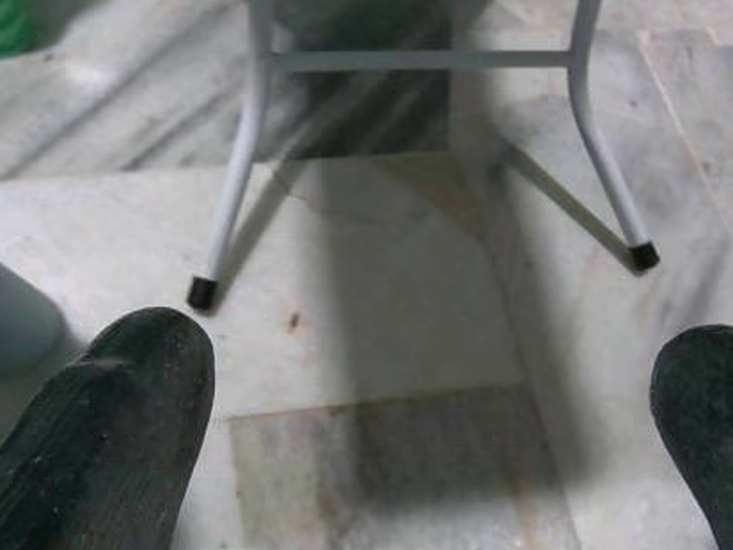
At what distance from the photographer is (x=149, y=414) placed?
3.11 inches

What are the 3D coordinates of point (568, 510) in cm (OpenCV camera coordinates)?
(20.2, 23.5, 70.5)

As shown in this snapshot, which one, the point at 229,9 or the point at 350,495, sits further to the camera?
the point at 229,9

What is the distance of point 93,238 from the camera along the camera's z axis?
0.77 m

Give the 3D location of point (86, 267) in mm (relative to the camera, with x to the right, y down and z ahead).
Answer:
(-292, -8, 754)

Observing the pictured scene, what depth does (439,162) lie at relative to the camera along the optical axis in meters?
0.87

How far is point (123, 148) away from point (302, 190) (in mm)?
207

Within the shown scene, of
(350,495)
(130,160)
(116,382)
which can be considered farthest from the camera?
(130,160)

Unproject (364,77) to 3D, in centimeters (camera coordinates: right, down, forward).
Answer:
(-0.1, -24.7, 90.5)

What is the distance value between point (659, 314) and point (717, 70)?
0.41m

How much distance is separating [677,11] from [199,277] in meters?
0.79

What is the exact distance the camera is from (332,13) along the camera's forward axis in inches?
36.96

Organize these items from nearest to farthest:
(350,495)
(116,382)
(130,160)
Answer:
(116,382), (350,495), (130,160)

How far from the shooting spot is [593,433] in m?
0.74

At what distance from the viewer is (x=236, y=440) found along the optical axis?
69.7cm

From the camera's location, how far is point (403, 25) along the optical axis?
946 mm

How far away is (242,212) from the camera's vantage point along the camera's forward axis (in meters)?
0.81

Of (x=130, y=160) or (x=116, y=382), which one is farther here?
(x=130, y=160)

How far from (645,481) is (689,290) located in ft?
0.79

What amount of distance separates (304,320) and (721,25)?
767 millimetres

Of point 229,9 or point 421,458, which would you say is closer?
point 421,458

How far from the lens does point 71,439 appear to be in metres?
0.07

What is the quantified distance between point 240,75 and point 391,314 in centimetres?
35.3
